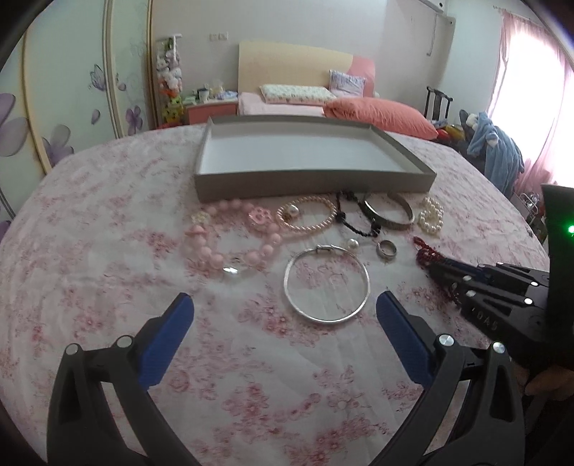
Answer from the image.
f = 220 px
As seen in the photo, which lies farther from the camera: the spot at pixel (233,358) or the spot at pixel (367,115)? the spot at pixel (367,115)
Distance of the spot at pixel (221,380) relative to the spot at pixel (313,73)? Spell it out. two hundred forty-two centimetres
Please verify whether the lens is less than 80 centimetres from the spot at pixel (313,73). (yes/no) no
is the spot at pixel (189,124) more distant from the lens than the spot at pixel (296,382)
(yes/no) yes
